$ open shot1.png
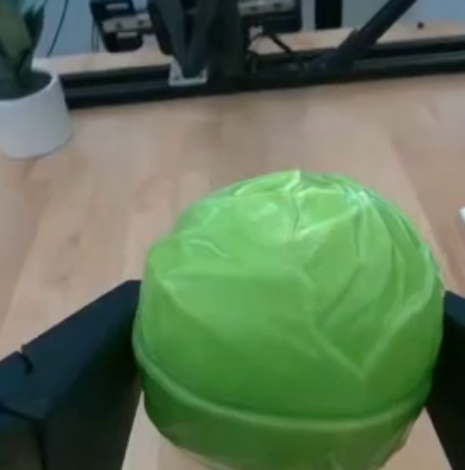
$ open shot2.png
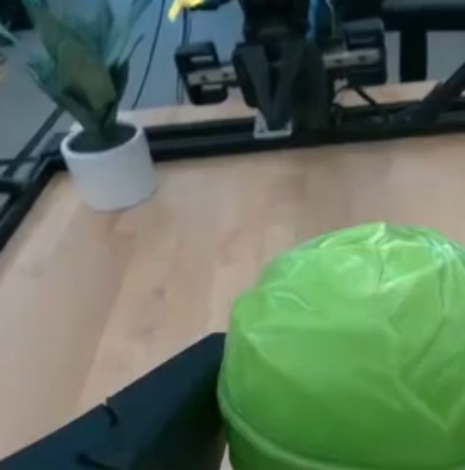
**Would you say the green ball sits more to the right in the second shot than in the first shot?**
yes

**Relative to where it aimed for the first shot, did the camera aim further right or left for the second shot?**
left

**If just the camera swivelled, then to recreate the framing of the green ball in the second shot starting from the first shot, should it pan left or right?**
left

